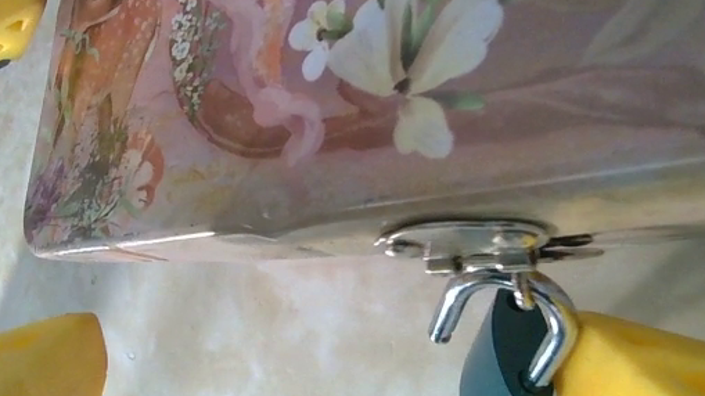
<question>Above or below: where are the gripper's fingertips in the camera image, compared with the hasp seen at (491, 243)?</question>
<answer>below</answer>
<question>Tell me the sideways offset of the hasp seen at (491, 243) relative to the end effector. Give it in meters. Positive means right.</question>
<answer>+0.021</answer>
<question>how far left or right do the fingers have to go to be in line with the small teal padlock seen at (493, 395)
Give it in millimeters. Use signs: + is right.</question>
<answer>+27</answer>
